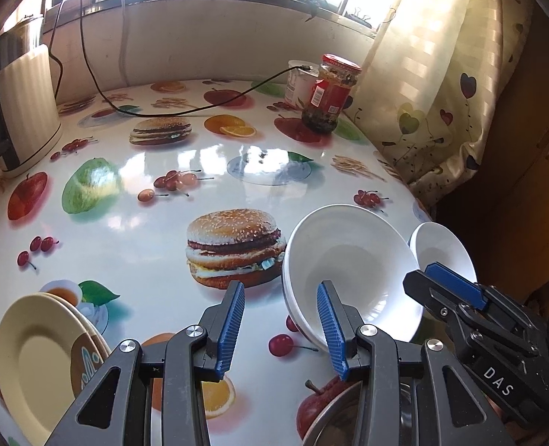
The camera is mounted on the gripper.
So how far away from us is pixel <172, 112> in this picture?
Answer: ~0.318 metres
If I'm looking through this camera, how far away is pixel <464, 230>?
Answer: ~0.732 metres
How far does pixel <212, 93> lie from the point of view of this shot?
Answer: ~0.385 metres
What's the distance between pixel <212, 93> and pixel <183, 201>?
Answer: ~0.284 metres
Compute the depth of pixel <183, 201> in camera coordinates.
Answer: ~0.223 metres
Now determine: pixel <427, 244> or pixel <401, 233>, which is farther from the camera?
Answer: pixel <401, 233>
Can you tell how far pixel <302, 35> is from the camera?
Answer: ~0.394 metres
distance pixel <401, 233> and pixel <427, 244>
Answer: ~0.065 metres
